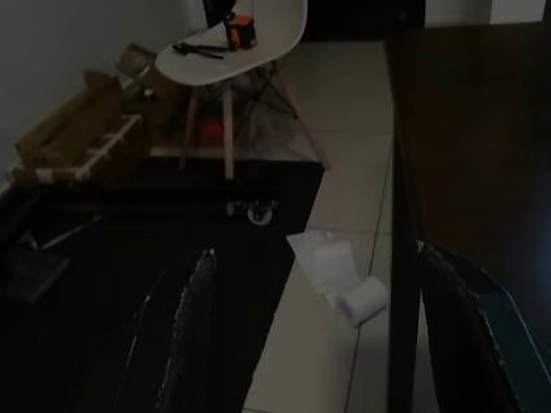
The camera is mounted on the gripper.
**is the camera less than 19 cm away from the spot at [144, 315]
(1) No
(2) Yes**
(2) Yes

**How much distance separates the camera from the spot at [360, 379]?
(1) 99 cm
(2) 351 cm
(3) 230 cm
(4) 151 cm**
(1) 99 cm

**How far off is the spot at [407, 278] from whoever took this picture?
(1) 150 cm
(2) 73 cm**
(2) 73 cm

